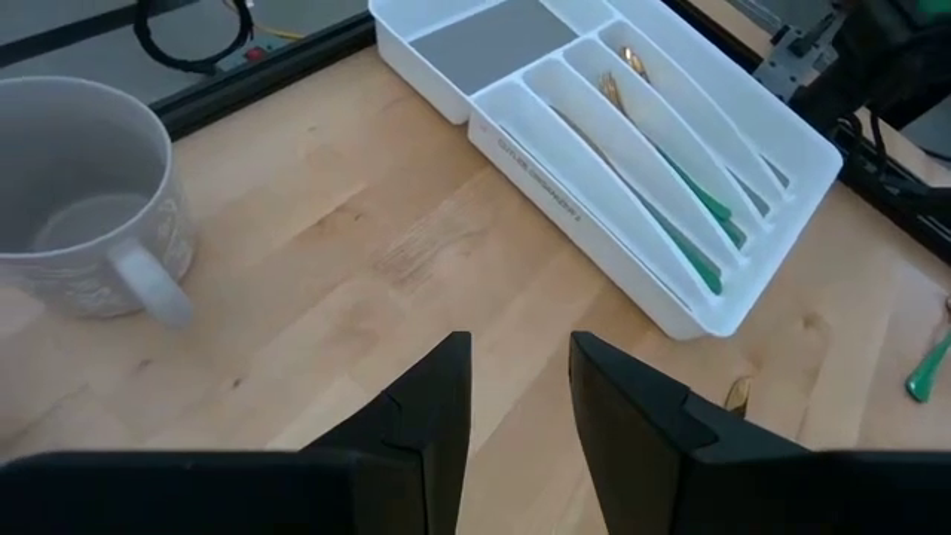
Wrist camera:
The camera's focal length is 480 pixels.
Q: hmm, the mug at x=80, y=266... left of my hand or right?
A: left
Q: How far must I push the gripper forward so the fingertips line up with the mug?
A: 10.8 cm
